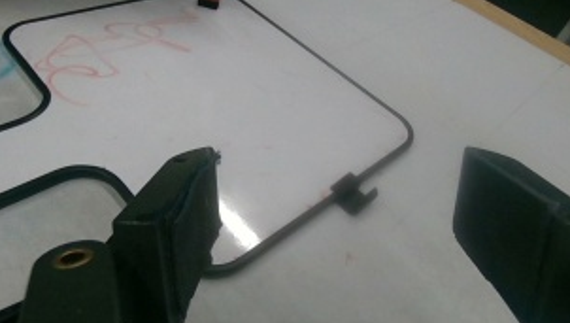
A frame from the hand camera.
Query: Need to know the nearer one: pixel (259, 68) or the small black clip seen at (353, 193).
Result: The small black clip seen at (353, 193)
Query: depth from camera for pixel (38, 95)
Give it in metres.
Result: 0.218 m
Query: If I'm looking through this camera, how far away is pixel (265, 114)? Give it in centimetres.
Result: 23.4 cm
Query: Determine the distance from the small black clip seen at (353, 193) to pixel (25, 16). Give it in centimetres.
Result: 22.9 cm
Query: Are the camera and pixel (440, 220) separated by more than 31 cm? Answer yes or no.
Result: No
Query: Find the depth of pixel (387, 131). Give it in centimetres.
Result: 24.3 cm
